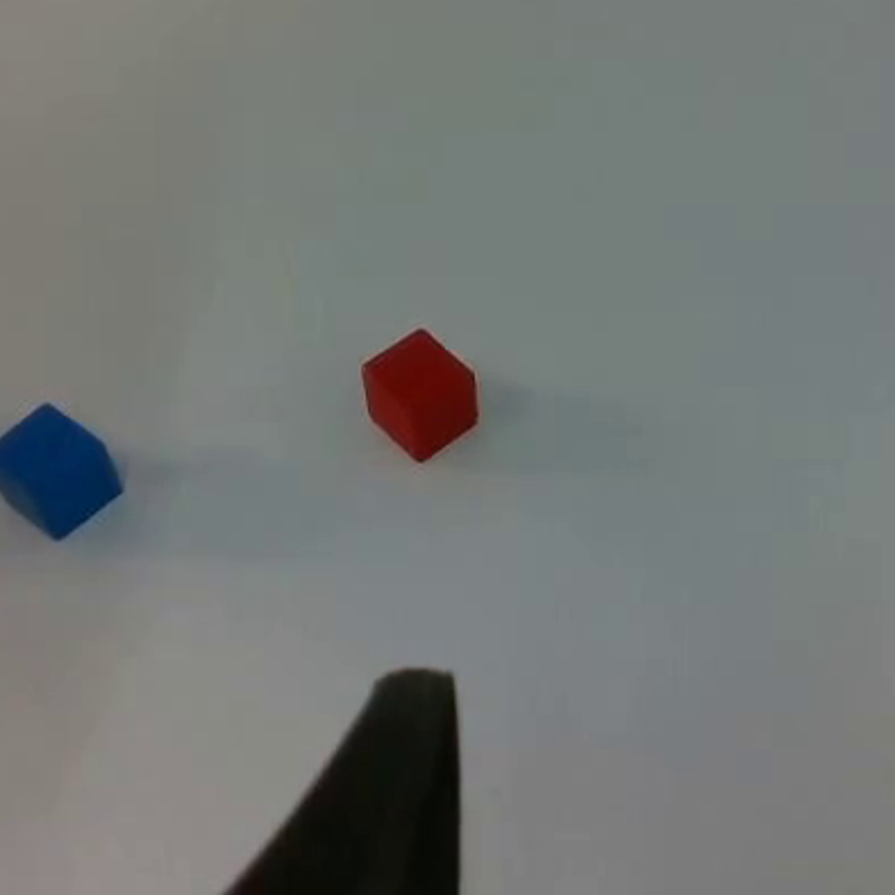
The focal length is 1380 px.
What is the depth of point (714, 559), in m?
0.464
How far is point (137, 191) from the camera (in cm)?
59.9
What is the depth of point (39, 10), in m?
0.690
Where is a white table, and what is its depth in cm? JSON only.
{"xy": [812, 260], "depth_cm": 55.4}
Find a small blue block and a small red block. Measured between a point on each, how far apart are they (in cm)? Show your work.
Small blue block: pixel (55, 471), depth ≈ 46.8 cm
Small red block: pixel (419, 391), depth ≈ 48.0 cm
Gap across the image ≈ 12.4 cm
Depth gap = 48.0 - 46.8 = 1.2 cm
Straight-line distance = sqrt(gap across the image^2 + depth gap^2) = sqrt(12.4^2 + 1.2^2) = 12.5 cm
